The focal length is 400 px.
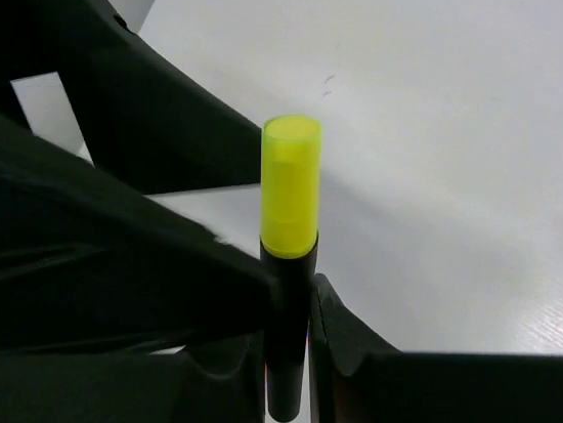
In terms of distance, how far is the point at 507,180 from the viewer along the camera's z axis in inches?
12.99

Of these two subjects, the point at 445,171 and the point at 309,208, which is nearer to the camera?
the point at 309,208

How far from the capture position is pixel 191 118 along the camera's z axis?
151 millimetres

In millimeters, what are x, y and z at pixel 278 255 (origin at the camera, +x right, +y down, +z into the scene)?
(-1, 12, 108)

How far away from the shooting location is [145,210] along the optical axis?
70 mm

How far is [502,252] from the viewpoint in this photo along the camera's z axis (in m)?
0.321

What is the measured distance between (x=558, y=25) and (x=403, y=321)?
0.934 ft

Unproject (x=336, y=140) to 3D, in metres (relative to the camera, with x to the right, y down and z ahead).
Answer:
(0.057, -0.073, 0.418)

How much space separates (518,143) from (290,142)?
31.2cm

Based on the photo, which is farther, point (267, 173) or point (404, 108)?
point (404, 108)

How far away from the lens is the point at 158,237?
68 millimetres

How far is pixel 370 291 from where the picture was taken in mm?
370

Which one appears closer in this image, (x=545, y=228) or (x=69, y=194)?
(x=69, y=194)

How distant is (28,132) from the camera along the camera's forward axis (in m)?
0.068

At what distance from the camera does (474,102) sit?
356 millimetres

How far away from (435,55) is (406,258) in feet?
0.643

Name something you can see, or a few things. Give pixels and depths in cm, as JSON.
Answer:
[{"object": "yellow-capped black highlighter", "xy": [290, 192], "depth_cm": 9.8}]

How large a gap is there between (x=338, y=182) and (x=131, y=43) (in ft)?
0.949
